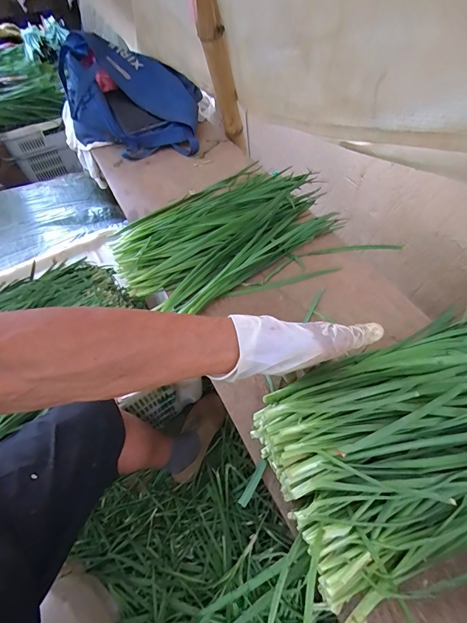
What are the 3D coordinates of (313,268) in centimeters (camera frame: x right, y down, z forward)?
(14.6, -7.8, 60.6)

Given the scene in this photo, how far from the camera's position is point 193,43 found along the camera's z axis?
83.1cm

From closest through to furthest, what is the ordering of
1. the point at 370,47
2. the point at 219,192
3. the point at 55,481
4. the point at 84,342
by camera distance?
the point at 84,342
the point at 55,481
the point at 370,47
the point at 219,192

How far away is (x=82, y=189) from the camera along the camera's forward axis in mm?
1263

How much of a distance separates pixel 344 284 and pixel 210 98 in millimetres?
769

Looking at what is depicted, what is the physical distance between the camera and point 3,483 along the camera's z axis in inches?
15.60

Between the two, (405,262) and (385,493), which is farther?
(405,262)

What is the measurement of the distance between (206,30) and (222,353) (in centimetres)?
70.0

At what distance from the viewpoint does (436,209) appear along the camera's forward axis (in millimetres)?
712

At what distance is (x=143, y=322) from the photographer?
271mm

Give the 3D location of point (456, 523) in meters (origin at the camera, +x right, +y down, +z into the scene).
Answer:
(0.217, 0.207, 0.326)

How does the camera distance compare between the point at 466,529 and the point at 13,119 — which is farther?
the point at 13,119

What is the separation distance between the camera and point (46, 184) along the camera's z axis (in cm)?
123.1

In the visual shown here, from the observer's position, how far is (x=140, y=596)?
69.4cm

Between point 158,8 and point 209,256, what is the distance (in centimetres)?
70.2

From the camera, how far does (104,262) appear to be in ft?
3.077

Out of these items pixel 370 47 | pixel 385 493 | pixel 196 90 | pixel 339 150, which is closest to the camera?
pixel 385 493

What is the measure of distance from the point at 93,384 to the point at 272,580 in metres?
0.674

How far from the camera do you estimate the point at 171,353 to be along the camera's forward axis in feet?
0.901

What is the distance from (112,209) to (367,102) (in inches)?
37.03

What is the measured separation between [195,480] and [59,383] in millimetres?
717

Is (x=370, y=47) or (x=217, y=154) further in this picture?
(x=217, y=154)

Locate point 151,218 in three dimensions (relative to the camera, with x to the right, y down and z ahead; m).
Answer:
(-0.169, -0.191, 0.689)
